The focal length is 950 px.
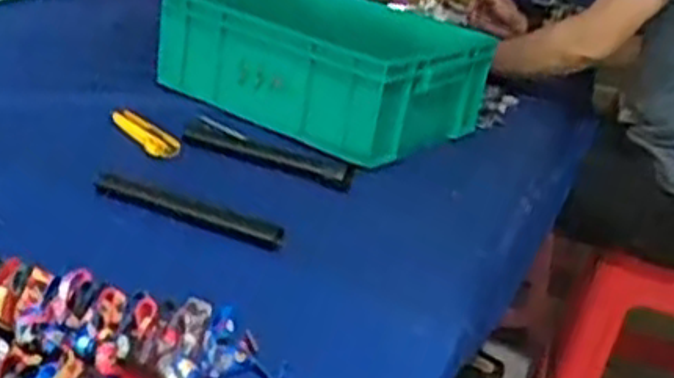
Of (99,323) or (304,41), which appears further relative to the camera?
(304,41)

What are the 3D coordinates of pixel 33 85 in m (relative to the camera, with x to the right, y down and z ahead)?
(-0.408, -0.139, 1.262)

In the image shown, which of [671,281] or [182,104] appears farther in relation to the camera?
[671,281]

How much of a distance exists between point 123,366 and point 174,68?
0.700 metres

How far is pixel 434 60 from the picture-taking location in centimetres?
127.2

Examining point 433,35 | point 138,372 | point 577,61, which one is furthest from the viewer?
point 577,61

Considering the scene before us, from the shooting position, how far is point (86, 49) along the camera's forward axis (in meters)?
1.347

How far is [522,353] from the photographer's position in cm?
214.8

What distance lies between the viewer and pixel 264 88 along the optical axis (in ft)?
4.152

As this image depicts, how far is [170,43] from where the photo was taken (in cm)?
134.4

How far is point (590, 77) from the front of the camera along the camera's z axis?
1.581 metres

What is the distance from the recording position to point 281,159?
121.1 centimetres

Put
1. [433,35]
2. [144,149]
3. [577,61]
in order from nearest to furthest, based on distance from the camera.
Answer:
[144,149]
[433,35]
[577,61]

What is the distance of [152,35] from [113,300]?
683 millimetres

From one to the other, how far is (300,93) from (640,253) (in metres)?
0.712

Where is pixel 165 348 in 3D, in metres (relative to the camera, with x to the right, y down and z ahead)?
(-0.141, 0.131, 0.773)

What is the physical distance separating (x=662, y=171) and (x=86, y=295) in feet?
3.367

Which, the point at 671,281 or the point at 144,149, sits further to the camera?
the point at 671,281

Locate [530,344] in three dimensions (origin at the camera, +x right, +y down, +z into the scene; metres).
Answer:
(0.433, 0.348, 2.150)

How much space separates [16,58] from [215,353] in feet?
2.367

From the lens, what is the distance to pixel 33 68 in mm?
1295

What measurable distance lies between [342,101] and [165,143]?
0.230 meters

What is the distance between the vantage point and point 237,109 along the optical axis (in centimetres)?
130.0
